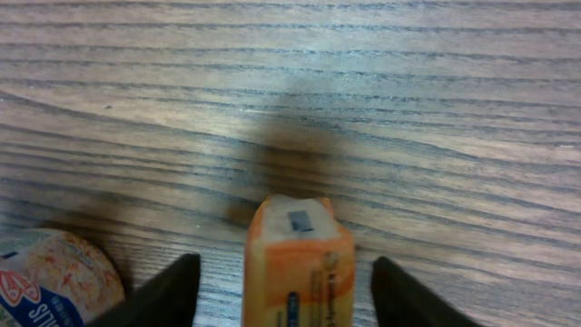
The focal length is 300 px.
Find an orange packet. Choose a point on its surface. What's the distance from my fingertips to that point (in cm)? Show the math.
Where the fingertips would meet: pixel (287, 270), depth ≈ 9.5 cm
Orange packet: pixel (300, 262), depth ≈ 6.7 cm
Ahead = object depth - fingertip depth = 6.7 - 9.5 = -2.8 cm
Right of the fingertips ≈ 0.3 cm
Down from the fingertips ≈ -1.2 cm
Distance = sqrt(ahead^2 + right^2 + down^2) = sqrt((-2.8)^2 + 0.3^2 + (-1.2)^2) = 3.1 cm
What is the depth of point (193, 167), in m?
0.116
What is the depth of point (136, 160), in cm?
11.7
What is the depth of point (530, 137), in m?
0.109
